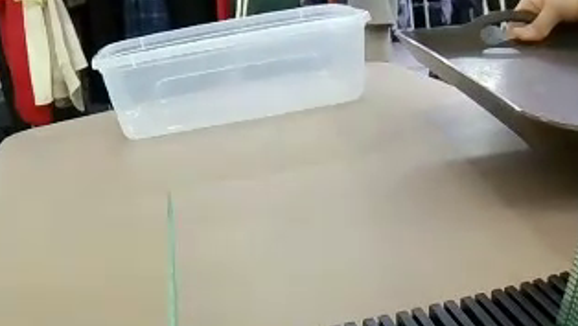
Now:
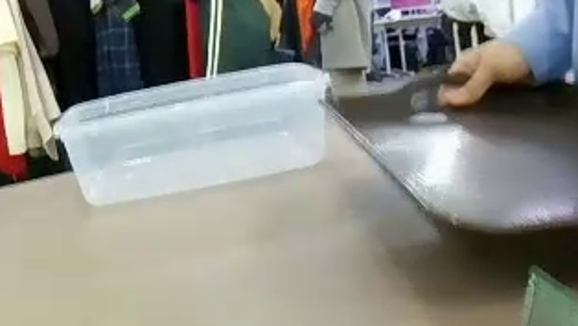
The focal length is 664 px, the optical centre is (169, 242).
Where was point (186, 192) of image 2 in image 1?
[225, 124]
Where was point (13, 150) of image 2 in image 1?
[39, 100]
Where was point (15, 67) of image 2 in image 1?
[41, 17]
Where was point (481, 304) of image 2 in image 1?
[531, 217]
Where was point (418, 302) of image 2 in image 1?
[469, 215]
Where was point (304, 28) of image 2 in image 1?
out of view
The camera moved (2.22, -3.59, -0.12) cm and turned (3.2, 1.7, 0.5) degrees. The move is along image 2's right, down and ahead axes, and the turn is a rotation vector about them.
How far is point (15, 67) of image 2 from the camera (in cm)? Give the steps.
Match in image 1: (41, 17)
Lens distortion: too large to triangulate
Depth by eye ≈ 194.2 cm
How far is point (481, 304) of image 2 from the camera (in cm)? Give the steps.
Match in image 1: (531, 217)
Lens distortion: too large to triangulate
Depth by eye ≈ 39.4 cm
